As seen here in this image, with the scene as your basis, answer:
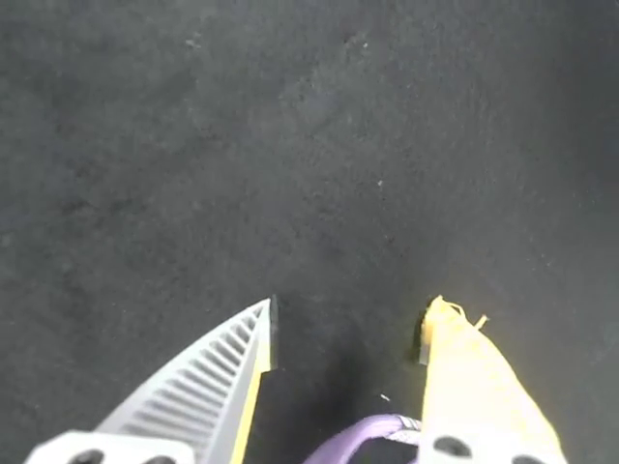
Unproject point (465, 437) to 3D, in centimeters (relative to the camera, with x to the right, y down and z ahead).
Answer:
(2.9, 3.6, 7.6)

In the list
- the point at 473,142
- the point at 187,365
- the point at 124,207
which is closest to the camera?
the point at 187,365

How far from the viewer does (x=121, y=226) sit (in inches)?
5.19

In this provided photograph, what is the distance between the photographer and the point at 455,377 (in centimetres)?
9.7

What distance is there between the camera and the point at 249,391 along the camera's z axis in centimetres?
9.4

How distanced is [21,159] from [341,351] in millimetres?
120

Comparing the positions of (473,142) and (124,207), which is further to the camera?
(473,142)

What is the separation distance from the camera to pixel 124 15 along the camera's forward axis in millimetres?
127

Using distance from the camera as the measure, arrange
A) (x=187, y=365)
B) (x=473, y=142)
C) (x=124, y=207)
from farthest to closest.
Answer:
(x=473, y=142) → (x=124, y=207) → (x=187, y=365)

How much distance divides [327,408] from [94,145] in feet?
0.394

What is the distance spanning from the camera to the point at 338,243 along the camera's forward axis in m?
0.161

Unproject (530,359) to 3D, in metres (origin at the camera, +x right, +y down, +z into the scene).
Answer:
(0.107, 0.061, 0.205)

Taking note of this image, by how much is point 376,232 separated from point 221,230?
0.060 m

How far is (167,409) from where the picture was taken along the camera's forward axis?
0.268ft

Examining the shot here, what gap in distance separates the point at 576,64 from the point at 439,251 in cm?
11.2

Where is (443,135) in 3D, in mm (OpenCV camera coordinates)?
(57, -36, 175)

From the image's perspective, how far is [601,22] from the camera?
0.204 metres

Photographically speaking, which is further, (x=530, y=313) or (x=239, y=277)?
(x=530, y=313)

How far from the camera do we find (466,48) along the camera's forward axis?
0.577ft

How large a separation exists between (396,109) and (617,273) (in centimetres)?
15.6

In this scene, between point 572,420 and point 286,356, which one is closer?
point 286,356

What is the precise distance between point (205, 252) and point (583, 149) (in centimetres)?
18.1

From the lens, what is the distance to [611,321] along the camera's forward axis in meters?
0.228
